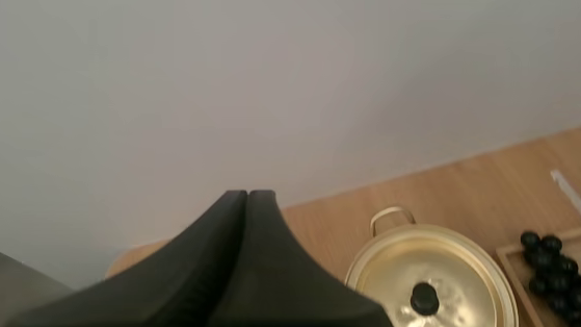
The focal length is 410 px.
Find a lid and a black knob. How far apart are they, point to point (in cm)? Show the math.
Lid: at (444, 293), depth: about 41.4 cm
Black knob: at (425, 303), depth: about 39.3 cm
Difference across the image: about 2.6 cm
Depth difference = 41.4 - 39.3 = 2.1 cm
Total distance = sqrt(difference across the image^2 + depth difference^2) = sqrt(2.6^2 + 2.1^2) = 3.3 cm
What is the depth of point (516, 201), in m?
0.540
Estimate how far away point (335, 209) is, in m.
0.601
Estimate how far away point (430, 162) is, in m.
0.600
